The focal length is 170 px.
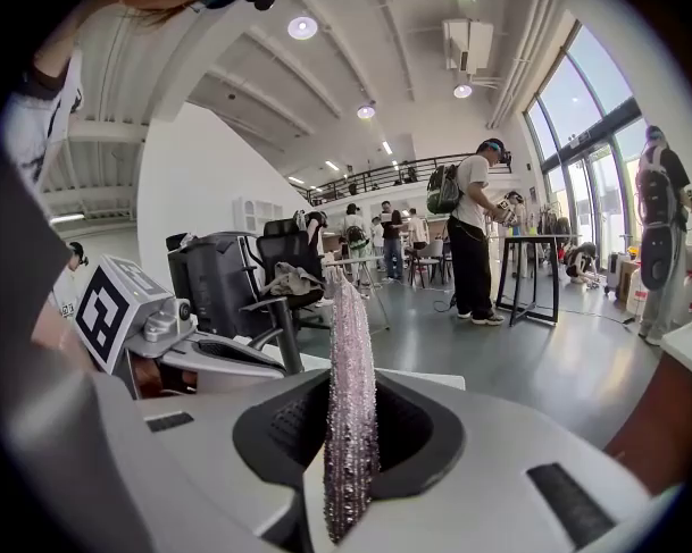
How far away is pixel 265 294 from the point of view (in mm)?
1430

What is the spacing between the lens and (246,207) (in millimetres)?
2526

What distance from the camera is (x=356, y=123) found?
447.5cm

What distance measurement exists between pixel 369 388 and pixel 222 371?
111mm

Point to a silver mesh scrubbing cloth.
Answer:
[350, 407]

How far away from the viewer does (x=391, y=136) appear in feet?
15.239

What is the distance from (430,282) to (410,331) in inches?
68.35

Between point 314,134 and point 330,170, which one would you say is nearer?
point 314,134

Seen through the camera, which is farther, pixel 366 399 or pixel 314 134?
pixel 314 134

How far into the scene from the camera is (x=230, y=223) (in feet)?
7.800

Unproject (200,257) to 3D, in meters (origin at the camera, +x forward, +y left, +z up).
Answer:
(1.182, 1.202, 0.165)

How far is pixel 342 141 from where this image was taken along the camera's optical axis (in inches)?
198.06

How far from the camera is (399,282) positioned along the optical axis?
10.258ft

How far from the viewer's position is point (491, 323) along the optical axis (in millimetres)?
1127

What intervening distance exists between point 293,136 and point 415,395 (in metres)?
7.099

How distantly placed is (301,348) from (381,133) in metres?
6.422

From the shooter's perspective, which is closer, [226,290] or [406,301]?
[226,290]

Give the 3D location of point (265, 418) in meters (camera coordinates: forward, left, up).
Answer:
(0.045, 0.028, -0.048)
